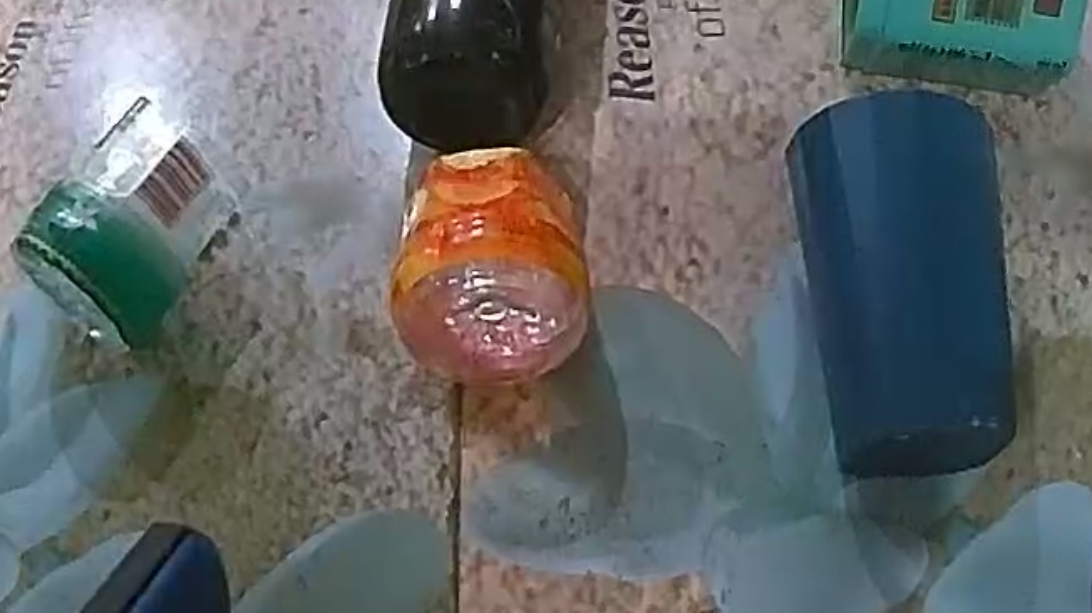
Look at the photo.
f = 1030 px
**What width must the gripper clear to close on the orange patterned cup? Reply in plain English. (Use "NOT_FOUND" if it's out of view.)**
My estimate is 6.2 cm.

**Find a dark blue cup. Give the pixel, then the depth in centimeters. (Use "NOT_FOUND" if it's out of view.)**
(x=905, y=287), 31.5 cm

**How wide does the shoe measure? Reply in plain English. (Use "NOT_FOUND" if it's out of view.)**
NOT_FOUND

